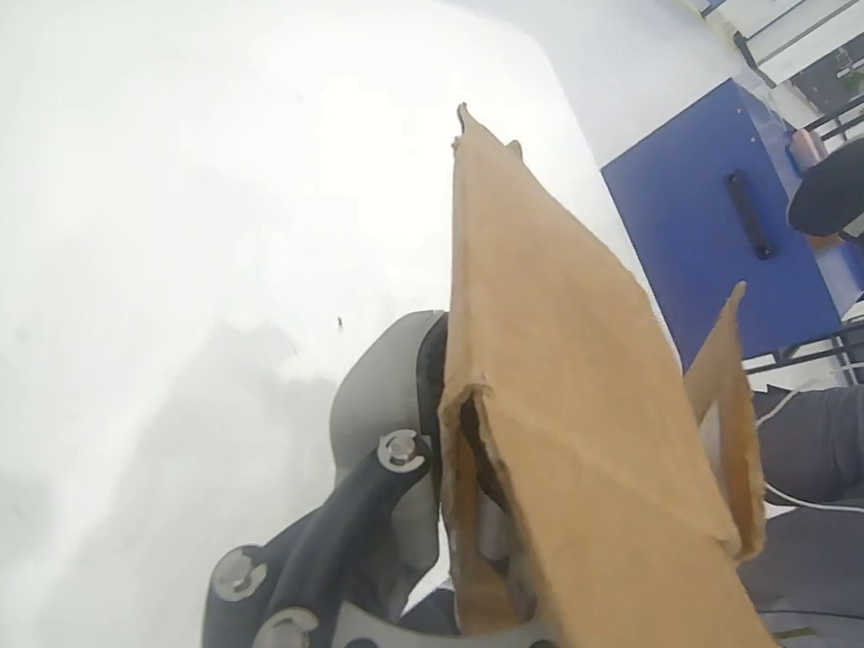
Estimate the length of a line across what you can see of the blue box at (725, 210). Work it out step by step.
Actual span ≈ 39.7 cm
Opposite edges: (680, 114), (789, 345)
Span in pixels = √((789 − 680)² + (345 − 114)²) = 255 px
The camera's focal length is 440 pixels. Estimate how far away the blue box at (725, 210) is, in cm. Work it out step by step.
Depth = focal length × actual span ÷ span in pixels = 440 × 39.7 ÷ 255 = 68.5 cm
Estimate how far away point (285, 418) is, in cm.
29.4
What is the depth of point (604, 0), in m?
2.92
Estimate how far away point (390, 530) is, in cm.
8.2
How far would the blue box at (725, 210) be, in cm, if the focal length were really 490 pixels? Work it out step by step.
Depth = focal length × actual span ÷ span in pixels = 490 × 39.7 ÷ 255 = 76.3 cm
